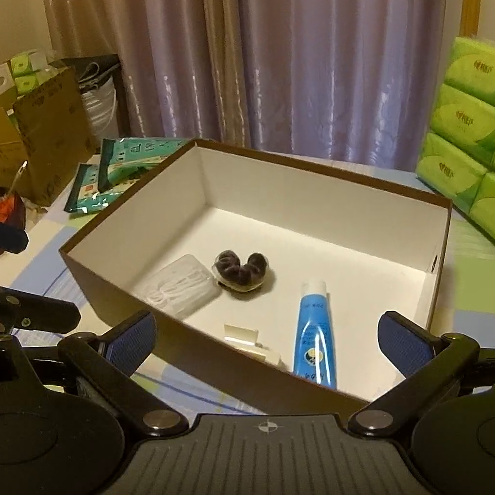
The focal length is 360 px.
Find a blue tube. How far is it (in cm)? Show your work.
Location: (315, 355)
Edges: (296, 336), (332, 334)
Apparent size = √((332 − 296)² + (336 − 334)²) = 36 px
True size ≈ 3.7 cm
Distance from the camera = focal length × true size ÷ apparent size = 360 × 3.7 ÷ 36 = 37.0 cm
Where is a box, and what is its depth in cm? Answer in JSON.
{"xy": [358, 232], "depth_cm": 43.9}
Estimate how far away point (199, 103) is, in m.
1.487
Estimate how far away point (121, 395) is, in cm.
6.4
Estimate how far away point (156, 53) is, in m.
1.381
